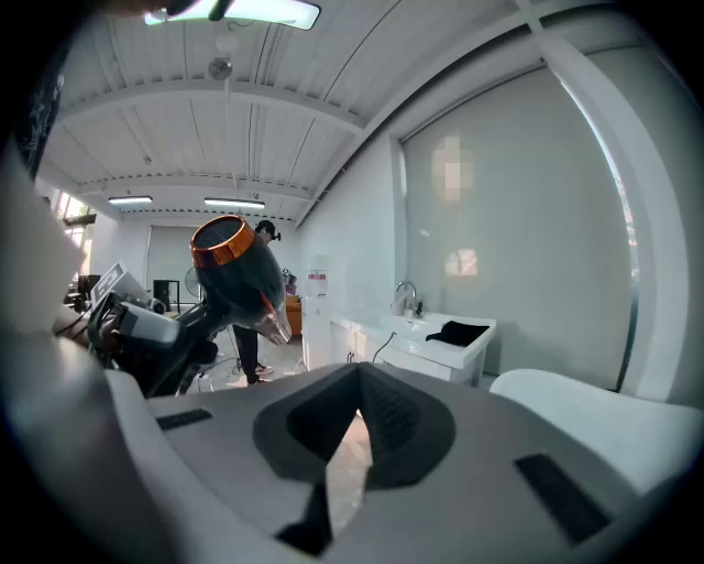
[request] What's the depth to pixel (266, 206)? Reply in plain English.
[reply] Its depth is about 3.83 m.
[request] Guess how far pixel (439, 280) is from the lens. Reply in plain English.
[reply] Pixel (439, 280) sits about 1.17 m away.
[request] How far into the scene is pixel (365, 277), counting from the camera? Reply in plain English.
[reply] 1.73 m or so.
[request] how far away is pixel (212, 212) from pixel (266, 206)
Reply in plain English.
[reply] approx 1.77 m
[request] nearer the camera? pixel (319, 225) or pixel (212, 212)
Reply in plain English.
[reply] Pixel (319, 225), it seems.
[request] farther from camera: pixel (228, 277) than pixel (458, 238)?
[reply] No
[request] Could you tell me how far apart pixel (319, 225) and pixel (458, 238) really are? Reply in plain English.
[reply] Approximately 2.71 m.
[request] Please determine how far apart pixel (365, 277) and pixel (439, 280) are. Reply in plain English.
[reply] Looks like 0.77 m.
